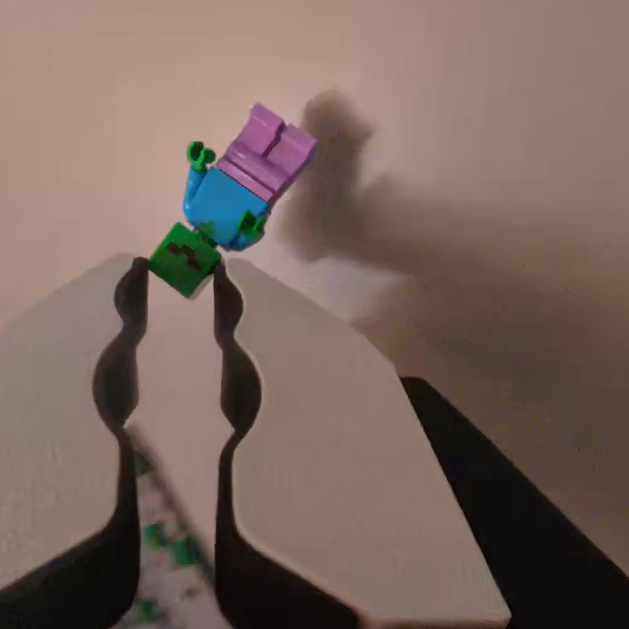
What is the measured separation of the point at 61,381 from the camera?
0.087 metres

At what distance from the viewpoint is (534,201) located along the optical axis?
14.0 cm

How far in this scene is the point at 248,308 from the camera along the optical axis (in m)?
0.109

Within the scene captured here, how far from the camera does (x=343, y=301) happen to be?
163 millimetres

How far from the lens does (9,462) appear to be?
73 millimetres

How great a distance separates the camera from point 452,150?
0.144 meters

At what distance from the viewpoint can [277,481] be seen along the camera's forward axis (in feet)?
0.257
